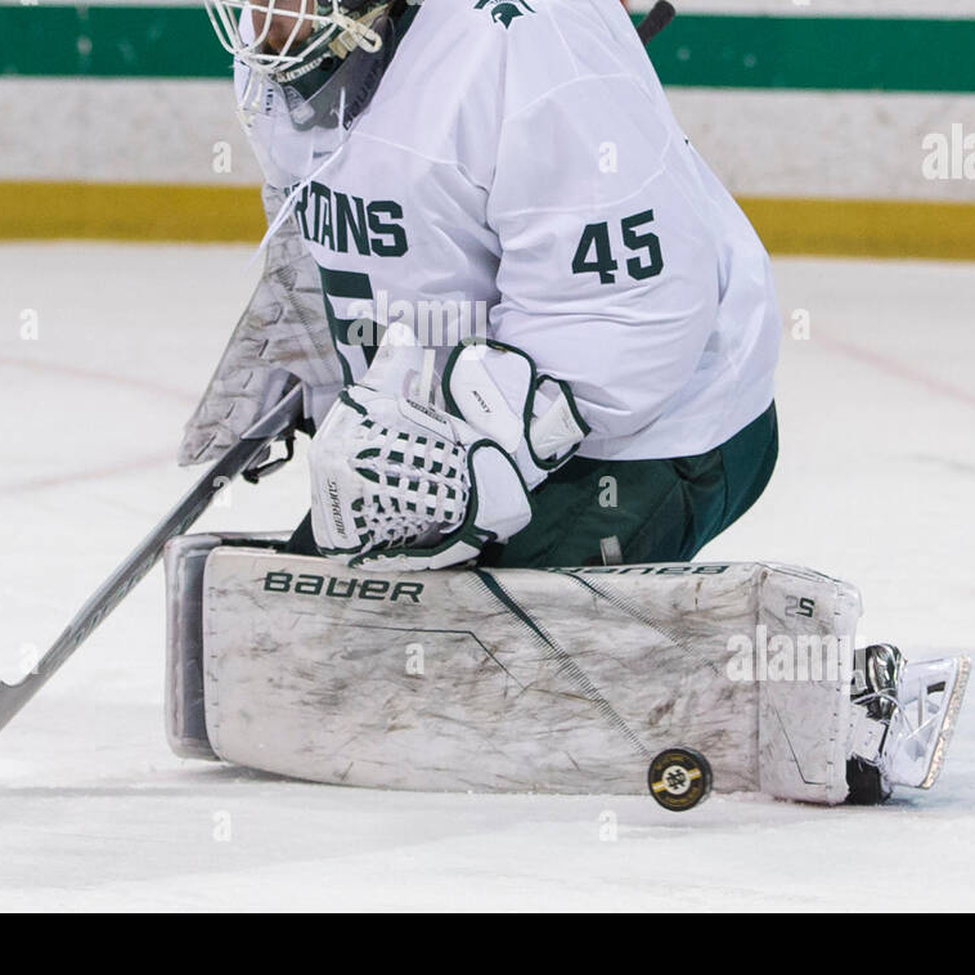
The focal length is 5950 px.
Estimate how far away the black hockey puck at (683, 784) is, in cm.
516.0
